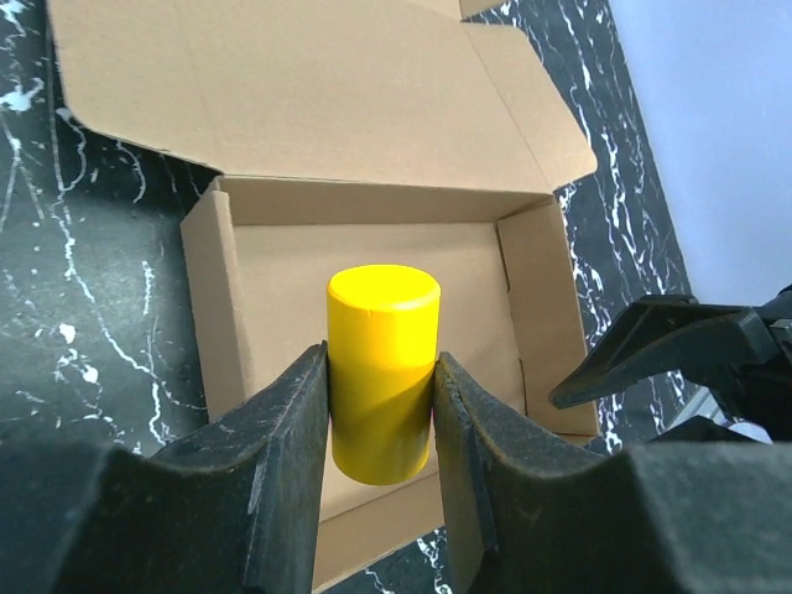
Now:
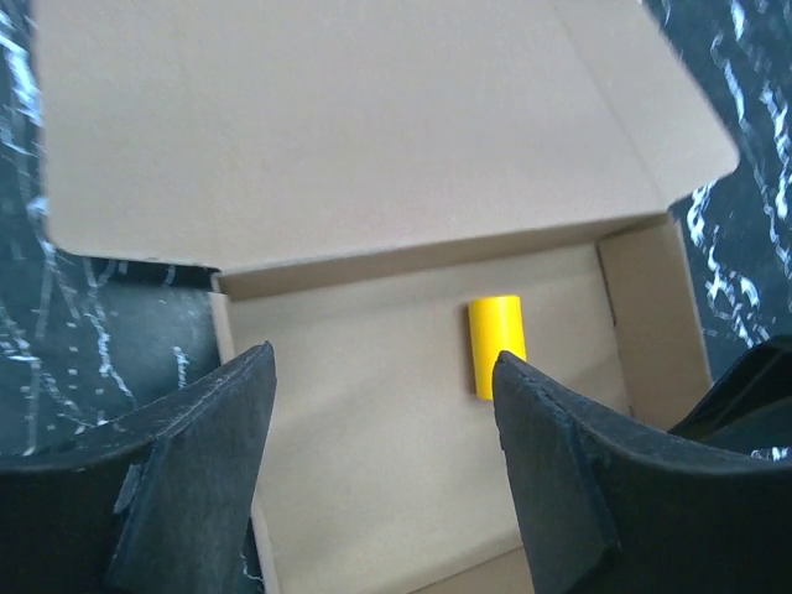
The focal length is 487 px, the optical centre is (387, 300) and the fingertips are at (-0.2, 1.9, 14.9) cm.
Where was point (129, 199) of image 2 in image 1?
[138, 96]
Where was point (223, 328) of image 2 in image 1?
[228, 232]
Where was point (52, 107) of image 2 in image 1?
out of view
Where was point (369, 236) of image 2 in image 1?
[345, 170]
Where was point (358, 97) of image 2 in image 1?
[325, 59]
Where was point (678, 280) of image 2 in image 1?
[559, 249]
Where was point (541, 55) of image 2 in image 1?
[460, 65]
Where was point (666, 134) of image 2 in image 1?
[549, 139]
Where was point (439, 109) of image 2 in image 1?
[389, 85]
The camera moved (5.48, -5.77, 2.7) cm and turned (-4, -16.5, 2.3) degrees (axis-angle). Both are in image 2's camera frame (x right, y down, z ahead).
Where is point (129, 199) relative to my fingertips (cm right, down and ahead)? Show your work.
In image 1: (138, 96)
Lens distortion: small
With the camera's turn undone = (138, 96) rotated by (4, 16.5, -2.3) degrees = (284, 84)
Disparity in x = 284 - 129 = 155 px
Pixels from centre = 284 - 387 = -103 px
Depth = (focal length * move right - pixels from centre * move ahead) / disparity = (487 * 5.48 - (-103) * 2.7) / 155 = (2668.76 - (-278.1)) / 155 = 2946.86 / 155 = 19.0 cm
Right of the camera = (x - centre x) * depth / focal length = (129 - 387) * 19.0 / 487 = -10.1 cm
Down from the camera = (y - centre y) * depth / focal length = (199 - 300) * 19.0 / 487 = -3.9 cm
From the fingertips = (right, down, depth) - fingertips = (-10.1, -3.9, 19.0) - (-0.2, 1.9, 14.9) = (-9.9, -5.8, 4.1) cm
Would the fingertips close on that exact spot? no
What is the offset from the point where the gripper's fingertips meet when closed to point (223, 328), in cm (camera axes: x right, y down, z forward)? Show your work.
In image 1: (228, 232)
Lens distortion: small
With the camera's turn undone = (228, 232) rotated by (4, 16.5, -2.3) degrees = (370, 205)
Disparity in x = 370 - 223 = 147 px
Pixels from centre = 370 - 387 = -17 px
Depth = (focal length * move right - pixels from centre * move ahead) / disparity = (487 * 5.48 - (-17) * 2.7) / 147 = (2668.76 - (-45.9)) / 147 = 2714.66 / 147 = 18.5 cm
Right of the camera = (x - centre x) * depth / focal length = (223 - 387) * 18.5 / 487 = -6.2 cm
Down from the camera = (y - centre y) * depth / focal length = (328 - 300) * 18.5 / 487 = 1.1 cm
From the fingertips = (right, down, depth) - fingertips = (-6.2, 1.1, 18.5) - (-0.2, 1.9, 14.9) = (-6.0, -0.8, 3.6) cm
Would the fingertips close on that exact spot? no
